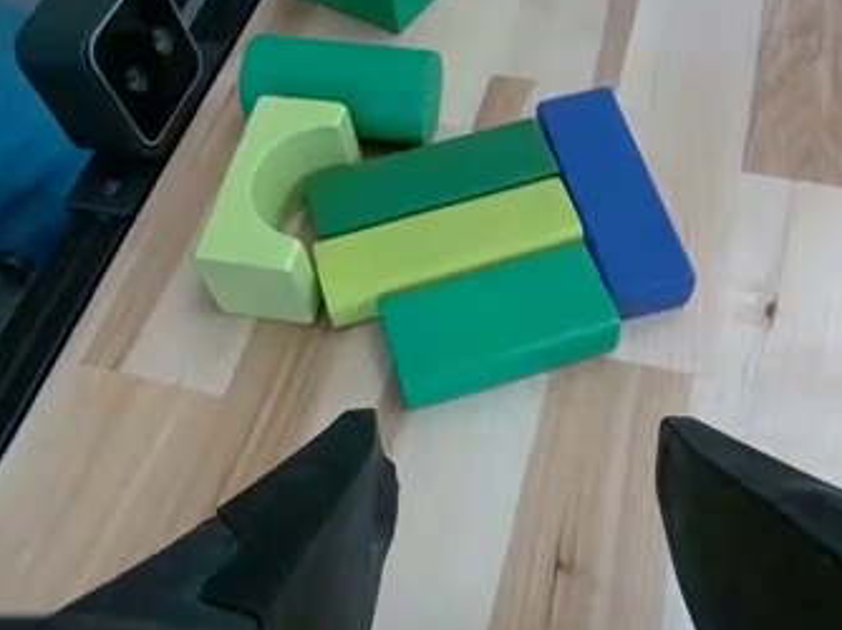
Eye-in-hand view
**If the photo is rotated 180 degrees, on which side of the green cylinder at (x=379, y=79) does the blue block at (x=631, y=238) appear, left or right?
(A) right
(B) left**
B

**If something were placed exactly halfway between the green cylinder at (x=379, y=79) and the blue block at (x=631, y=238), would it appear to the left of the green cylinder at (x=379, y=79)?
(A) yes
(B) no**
B

